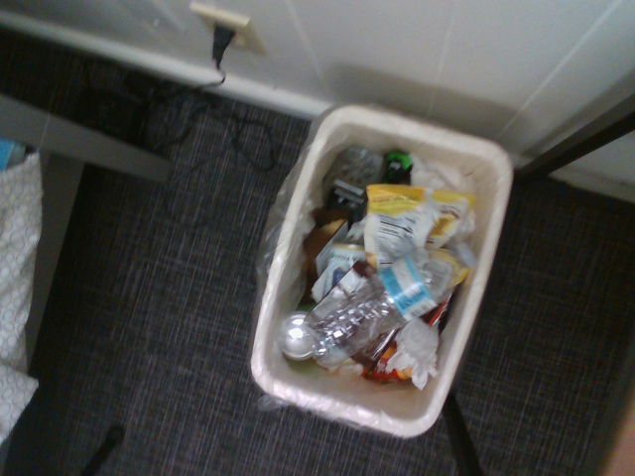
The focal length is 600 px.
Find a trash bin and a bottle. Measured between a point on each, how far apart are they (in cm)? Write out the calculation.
Trash bin: pixel (400, 411), depth ≈ 65.9 cm
Bottle: pixel (407, 290), depth ≈ 69.2 cm
Offset across the image ≈ 12.9 cm
Depth offset = 69.2 − 65.9 = 3.3 cm
Distance = √(offset across the image² + depth offset²) = √(12.9² + 3.3²) = 13.3 cm
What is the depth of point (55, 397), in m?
1.09
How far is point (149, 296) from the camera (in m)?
1.06
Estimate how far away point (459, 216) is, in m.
0.66
